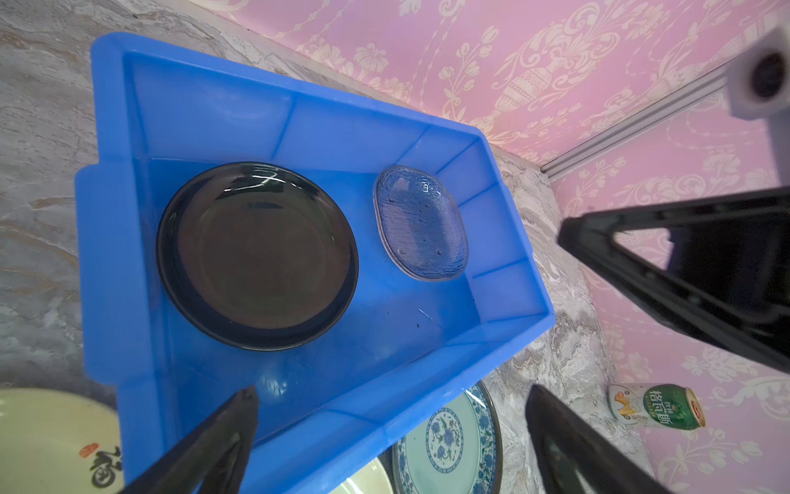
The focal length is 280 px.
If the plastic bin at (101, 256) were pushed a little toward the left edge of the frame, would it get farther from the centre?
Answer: Yes.
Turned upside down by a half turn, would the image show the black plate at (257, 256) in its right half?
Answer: Yes.
